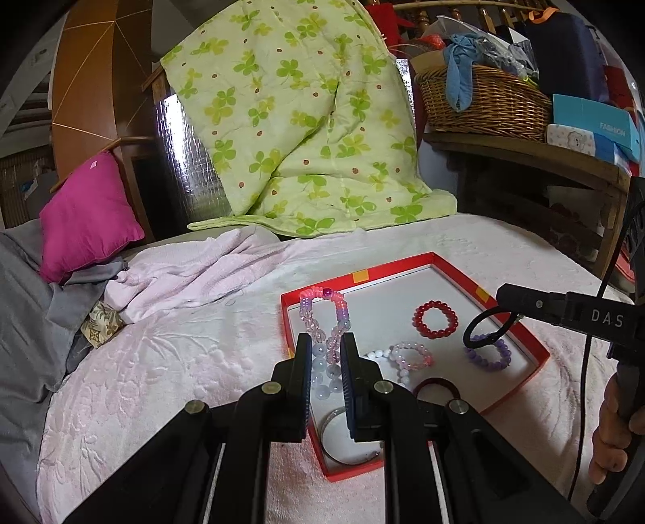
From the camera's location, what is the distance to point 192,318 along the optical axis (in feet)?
1.341

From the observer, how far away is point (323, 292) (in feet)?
0.479

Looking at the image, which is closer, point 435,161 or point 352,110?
point 352,110

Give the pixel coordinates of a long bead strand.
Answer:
(323,306)

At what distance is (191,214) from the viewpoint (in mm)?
876

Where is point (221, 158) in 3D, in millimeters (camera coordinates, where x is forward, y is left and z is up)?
(737, 350, 412)

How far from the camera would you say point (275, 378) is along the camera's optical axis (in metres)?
0.089

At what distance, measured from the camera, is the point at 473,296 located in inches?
12.12

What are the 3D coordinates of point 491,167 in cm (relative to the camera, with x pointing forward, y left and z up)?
(84.7, -76.8, 49.8)

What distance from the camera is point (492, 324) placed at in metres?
0.265

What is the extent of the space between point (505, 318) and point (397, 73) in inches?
35.87

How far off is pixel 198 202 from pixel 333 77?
0.696 metres

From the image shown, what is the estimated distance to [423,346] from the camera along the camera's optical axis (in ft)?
0.850

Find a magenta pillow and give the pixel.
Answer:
[88,217]

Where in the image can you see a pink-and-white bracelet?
(411,354)

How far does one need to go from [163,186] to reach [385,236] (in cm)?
86.5

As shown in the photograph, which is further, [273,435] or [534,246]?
[534,246]

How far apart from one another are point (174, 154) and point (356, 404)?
103.8 centimetres

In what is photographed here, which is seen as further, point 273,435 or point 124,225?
point 124,225

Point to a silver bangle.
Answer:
(343, 435)

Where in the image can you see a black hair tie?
[484,328]

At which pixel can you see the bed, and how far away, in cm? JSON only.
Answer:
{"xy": [201, 343], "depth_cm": 33.4}

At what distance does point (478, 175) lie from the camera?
2.983 feet
